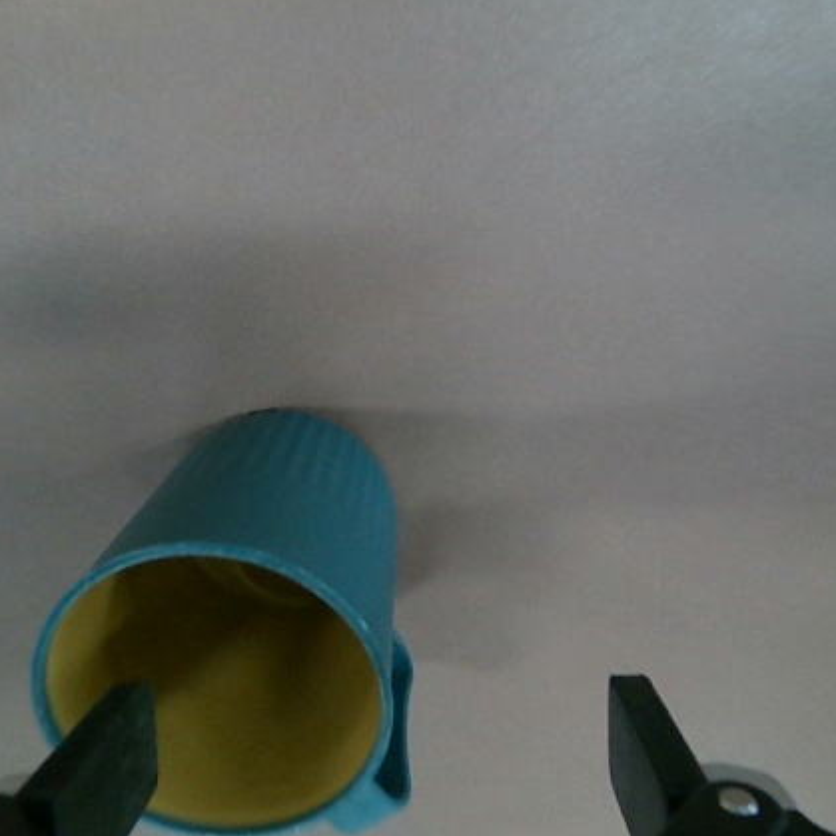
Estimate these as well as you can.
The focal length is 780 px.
What's the forward offset of the cup near (x=240, y=597) from the fingertips along the tool axis? (in metres) Just the number.
0.091

What's the left-right separation from the fingertips to the cup near (x=240, y=597)? (in metres) Just the number. Use signs: + is left.
0.052

